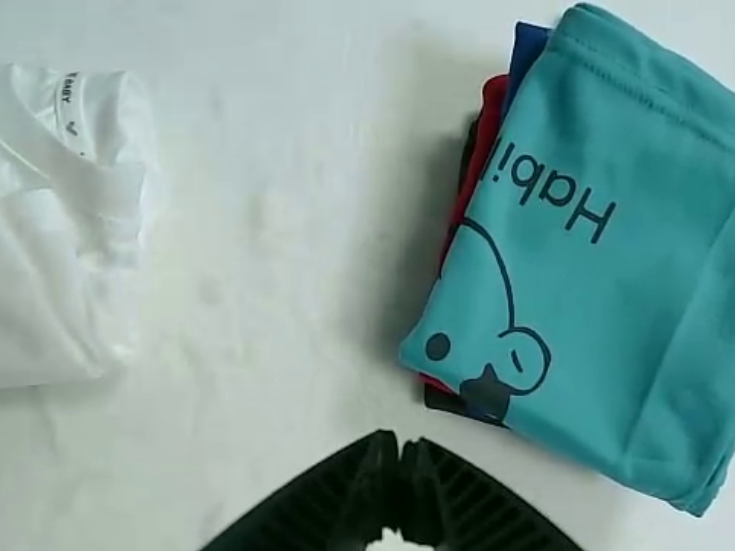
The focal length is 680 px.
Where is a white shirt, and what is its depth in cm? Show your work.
Location: (25, 229)
Opposite edges: (47, 70), (47, 384)
Apparent span = 384 - 70 = 314 px
Physical span ≈ 13.7 cm
Distance from the camera = focal length * physical span / apparent span = 680 * 13.7 / 314 = 29.7 cm
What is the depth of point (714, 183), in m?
0.288
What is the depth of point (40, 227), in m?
0.296
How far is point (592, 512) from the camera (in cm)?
33.8
